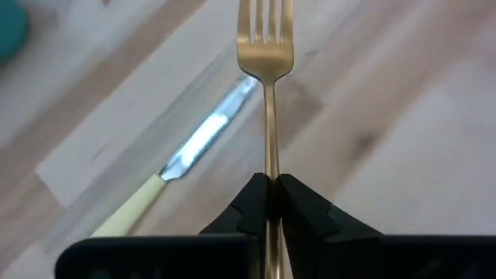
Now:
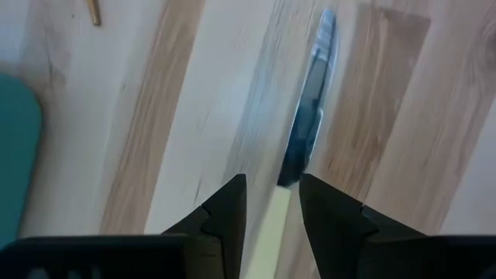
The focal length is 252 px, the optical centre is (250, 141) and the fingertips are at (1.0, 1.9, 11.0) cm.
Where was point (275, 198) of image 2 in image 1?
[149, 182]
